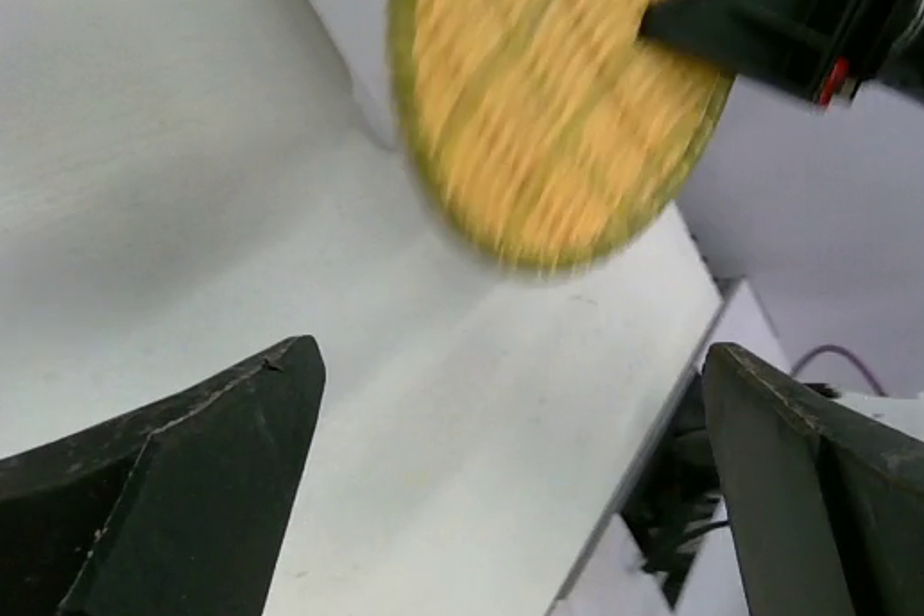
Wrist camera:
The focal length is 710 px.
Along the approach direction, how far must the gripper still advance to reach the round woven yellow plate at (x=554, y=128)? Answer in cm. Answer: 11.9
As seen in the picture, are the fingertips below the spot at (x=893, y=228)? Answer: yes
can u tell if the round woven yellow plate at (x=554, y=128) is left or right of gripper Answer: right
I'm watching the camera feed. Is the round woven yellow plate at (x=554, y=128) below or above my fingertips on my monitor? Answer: above
